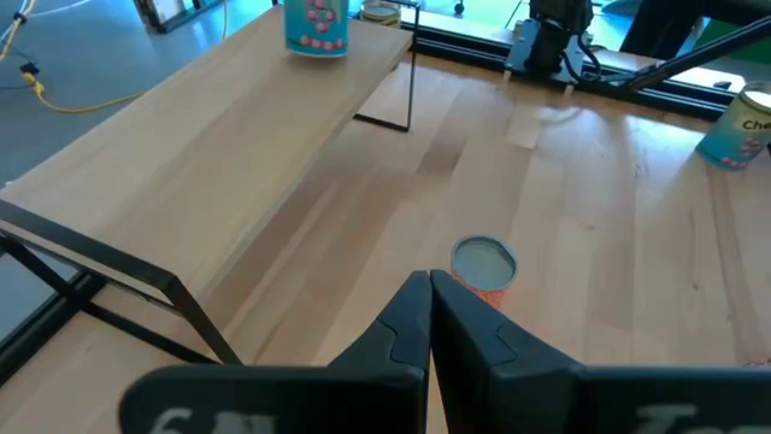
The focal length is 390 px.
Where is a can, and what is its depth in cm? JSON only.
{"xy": [325, 34], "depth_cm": 39.1}
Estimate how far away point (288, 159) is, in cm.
32.2
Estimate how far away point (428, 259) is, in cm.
44.3
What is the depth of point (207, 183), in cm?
30.0
